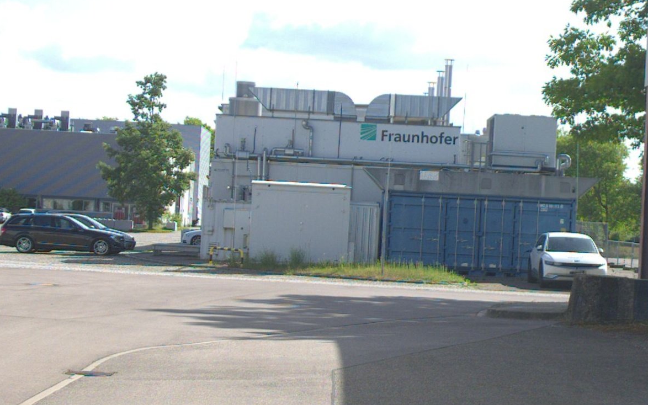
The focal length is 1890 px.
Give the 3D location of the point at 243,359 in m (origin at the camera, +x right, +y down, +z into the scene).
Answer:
(-0.91, 1.75, 21.17)

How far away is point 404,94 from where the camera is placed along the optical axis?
66.4 m

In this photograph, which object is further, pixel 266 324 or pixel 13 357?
pixel 266 324

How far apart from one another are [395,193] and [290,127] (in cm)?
437

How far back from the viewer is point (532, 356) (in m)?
22.2

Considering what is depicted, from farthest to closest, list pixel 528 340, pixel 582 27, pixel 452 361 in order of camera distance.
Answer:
pixel 582 27 > pixel 528 340 > pixel 452 361

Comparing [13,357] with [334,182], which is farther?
[334,182]

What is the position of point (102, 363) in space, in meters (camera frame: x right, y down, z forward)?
(-2.37, 1.71, 20.17)

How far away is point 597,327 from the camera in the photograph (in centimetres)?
2928

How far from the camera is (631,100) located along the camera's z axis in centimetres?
4233

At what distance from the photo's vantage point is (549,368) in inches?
809

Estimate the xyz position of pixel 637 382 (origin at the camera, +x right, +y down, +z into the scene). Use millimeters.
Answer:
(3164, 1809, 19079)

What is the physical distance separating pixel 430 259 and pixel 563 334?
32.4 m

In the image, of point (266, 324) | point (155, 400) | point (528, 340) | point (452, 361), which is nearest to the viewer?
point (155, 400)

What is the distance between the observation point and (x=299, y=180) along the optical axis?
2589 inches

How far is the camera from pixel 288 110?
7224cm

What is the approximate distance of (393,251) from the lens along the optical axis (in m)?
62.1

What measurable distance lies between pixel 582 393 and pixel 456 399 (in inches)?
62.3

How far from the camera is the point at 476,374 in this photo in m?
19.3

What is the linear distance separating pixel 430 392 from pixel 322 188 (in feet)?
138

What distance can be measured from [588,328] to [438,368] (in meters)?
9.33

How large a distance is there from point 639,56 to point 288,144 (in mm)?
29470
